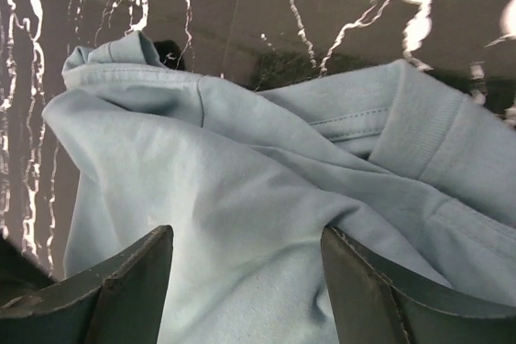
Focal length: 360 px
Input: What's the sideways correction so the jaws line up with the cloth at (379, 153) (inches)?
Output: Right 2.0 inches
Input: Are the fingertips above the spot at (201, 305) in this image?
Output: Yes
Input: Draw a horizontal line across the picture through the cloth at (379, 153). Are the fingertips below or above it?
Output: Below
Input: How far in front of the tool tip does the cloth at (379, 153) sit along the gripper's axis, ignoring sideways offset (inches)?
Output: 0.7 inches
